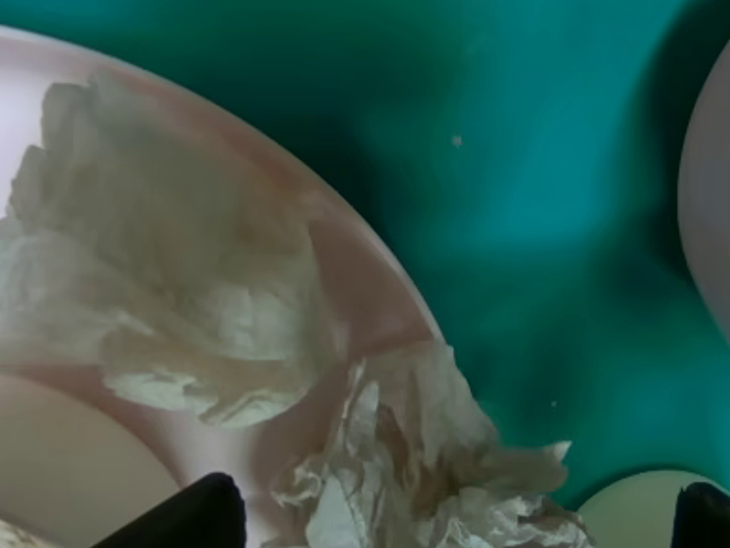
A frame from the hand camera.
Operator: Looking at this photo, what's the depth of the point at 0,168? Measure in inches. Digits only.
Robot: 4.8
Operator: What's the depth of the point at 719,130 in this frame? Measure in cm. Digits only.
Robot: 10.1
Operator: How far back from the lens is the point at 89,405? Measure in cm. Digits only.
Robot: 13.3
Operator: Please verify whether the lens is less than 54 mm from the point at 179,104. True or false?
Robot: False
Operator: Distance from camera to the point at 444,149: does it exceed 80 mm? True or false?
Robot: True
